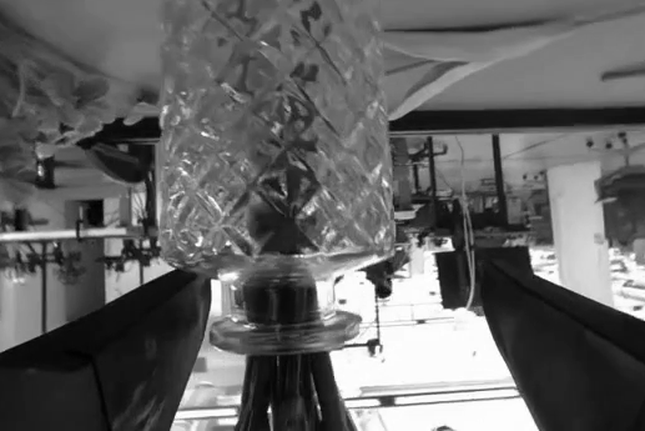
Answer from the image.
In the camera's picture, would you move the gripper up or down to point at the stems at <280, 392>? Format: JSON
{"answer": "down"}
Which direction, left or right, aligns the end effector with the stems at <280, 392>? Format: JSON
{"answer": "left"}
